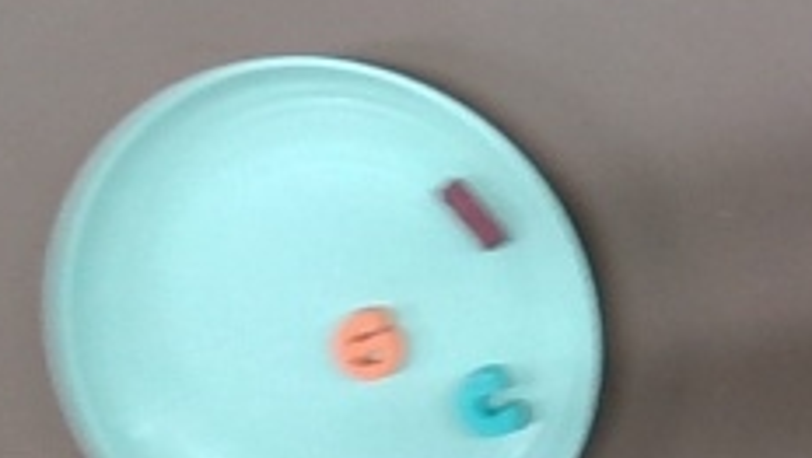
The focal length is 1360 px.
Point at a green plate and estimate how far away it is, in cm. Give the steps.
Location: (264, 208)
Opposite edges: (47, 330), (600, 330)
Size in pixels = 600 - 47 = 553 px
Actual size ≈ 19.9 cm
Distance = focal length × actual size / size in pixels = 1360 × 19.9 / 553 = 48.9 cm
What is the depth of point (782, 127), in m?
0.455
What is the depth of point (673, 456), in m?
0.483
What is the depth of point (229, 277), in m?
0.490
